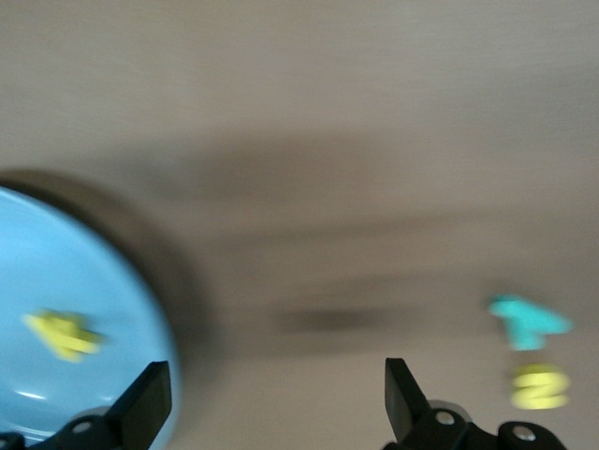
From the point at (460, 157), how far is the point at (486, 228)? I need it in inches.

My estimate is 1.5 inches.

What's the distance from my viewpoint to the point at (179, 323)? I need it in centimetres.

About 20.5 centimetres from the camera.

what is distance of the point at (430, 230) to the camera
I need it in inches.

The depth is 6.9 inches.

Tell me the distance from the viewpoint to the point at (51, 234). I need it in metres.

Roughly 0.187 metres from the viewpoint.

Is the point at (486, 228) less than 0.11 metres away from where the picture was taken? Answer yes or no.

No

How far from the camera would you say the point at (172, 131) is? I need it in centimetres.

Roughly 17.1 centimetres from the viewpoint.

